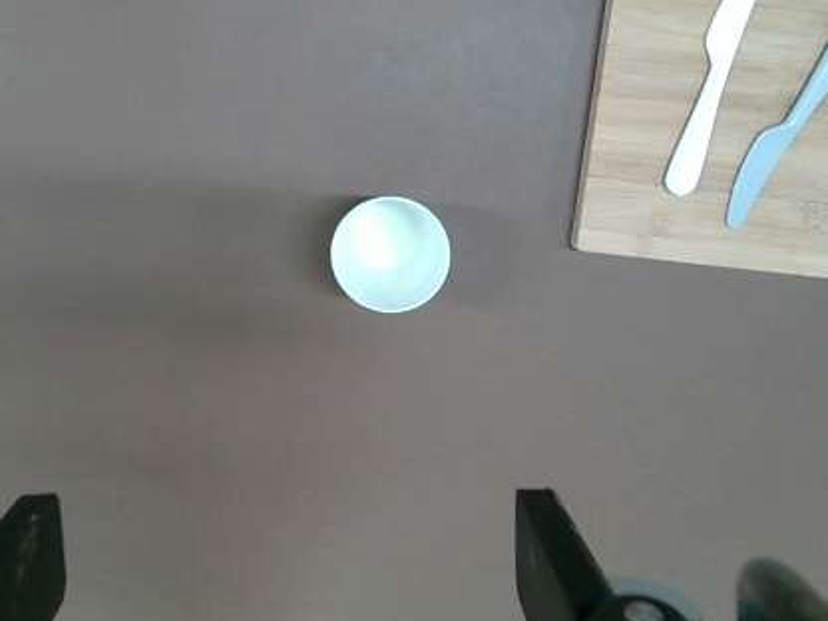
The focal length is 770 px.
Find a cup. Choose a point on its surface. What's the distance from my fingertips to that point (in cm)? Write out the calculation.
Where the fingertips would meet: at (287, 502), depth ≈ 16.4 cm
Cup: at (389, 247), depth ≈ 56.3 cm
Forward = object depth − fingertip depth = 56.3 − 16.4 = 39.9 cm
Right of the fingertips ≈ 4.8 cm
Down from the fingertips ≈ -4.1 cm
Total distance = √(forward² + right² + down²) = √(39.9² + 4.8² + (-4.1)²) = 40.4 cm
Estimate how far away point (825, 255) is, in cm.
56.0
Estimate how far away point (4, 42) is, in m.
0.56
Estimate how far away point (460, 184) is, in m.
0.57
